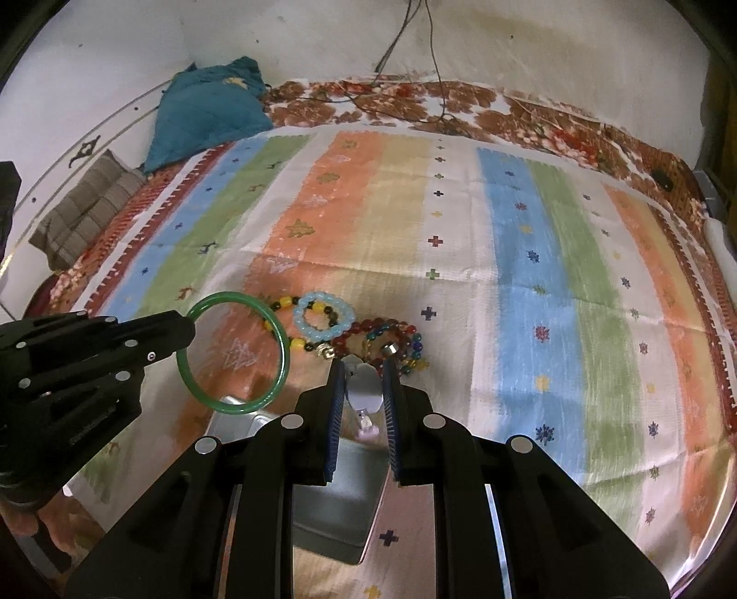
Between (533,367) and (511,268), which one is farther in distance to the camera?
(511,268)

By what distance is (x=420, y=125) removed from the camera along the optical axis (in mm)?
595

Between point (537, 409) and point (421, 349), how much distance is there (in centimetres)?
14.0

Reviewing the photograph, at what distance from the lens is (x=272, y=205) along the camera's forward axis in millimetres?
434

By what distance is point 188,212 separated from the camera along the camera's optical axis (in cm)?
46.2

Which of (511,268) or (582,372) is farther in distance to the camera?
(511,268)

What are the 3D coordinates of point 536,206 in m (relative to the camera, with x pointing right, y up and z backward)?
(0.294, 0.165, -0.410)

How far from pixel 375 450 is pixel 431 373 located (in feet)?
0.304

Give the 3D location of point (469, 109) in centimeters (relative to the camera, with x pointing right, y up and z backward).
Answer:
(28.4, 53.5, -62.2)

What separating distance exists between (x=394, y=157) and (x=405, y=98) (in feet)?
1.182

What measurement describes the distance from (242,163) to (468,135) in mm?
538

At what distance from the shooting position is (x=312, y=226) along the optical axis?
15.70 inches

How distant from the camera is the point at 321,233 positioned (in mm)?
389

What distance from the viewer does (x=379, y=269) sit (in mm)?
347

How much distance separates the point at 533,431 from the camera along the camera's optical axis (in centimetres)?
22.1

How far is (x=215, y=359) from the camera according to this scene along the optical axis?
0.913ft

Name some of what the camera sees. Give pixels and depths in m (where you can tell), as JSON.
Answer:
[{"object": "metal tin", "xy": [341, 502], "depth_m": 0.199}, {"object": "pale bead necklace", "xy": [364, 392]}]
